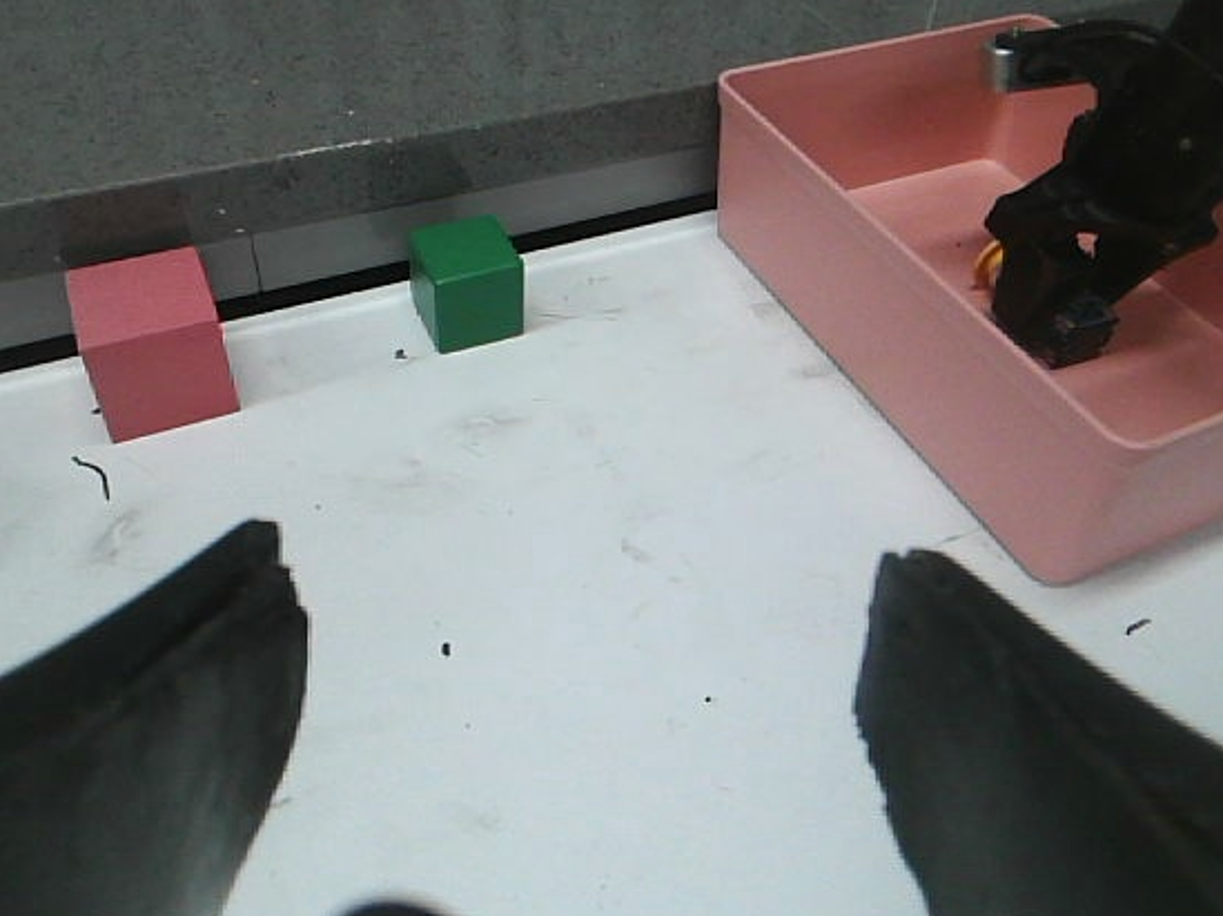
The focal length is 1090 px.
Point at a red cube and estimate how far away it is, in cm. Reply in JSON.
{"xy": [145, 310], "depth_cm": 49.5}
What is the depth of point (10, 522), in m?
0.475
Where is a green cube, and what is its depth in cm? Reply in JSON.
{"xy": [466, 270], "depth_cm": 54.9}
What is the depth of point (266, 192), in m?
0.543
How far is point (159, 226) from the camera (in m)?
0.531
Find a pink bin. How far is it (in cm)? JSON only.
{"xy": [867, 154], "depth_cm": 69.0}
